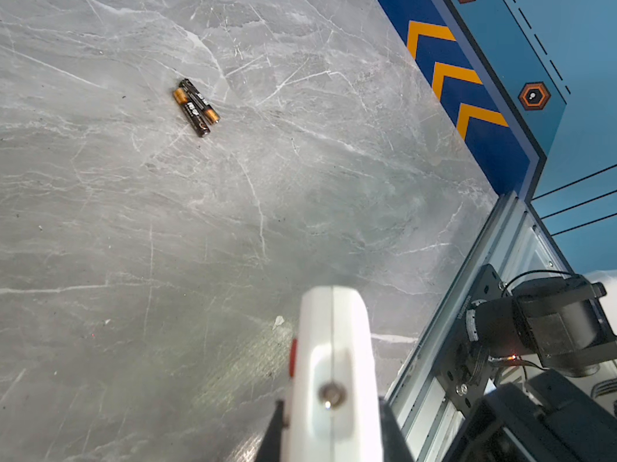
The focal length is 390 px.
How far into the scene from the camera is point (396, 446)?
0.258ft

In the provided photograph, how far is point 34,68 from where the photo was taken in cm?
28.6

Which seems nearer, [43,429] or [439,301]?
[43,429]

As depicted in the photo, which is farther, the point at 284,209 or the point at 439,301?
the point at 439,301

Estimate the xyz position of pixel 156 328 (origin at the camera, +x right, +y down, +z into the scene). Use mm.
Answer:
(-104, 61, 284)

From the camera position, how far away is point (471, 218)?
57.2 cm

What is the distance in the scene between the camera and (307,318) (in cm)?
8.4

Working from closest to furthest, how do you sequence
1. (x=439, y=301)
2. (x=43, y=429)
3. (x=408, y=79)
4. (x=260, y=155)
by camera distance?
(x=43, y=429) → (x=260, y=155) → (x=439, y=301) → (x=408, y=79)

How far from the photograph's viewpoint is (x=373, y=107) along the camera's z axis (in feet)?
1.684

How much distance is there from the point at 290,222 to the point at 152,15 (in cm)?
21.7

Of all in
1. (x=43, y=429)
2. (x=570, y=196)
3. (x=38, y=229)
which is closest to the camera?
(x=43, y=429)

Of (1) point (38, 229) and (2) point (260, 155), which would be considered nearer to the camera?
(1) point (38, 229)

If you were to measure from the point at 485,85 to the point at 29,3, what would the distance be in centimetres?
62.0

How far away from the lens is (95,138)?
29.6 cm

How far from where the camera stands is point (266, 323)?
0.332 m

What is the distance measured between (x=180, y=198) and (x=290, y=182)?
0.112 meters

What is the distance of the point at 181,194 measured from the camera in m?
0.322

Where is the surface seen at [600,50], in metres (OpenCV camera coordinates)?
(0.421, -0.244, 0.520)

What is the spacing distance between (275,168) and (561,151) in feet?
1.675

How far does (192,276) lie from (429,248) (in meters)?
0.301

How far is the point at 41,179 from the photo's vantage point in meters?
0.269

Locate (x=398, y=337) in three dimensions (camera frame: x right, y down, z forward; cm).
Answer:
(9.5, 10.3, 41.3)

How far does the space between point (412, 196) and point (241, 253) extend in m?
0.263
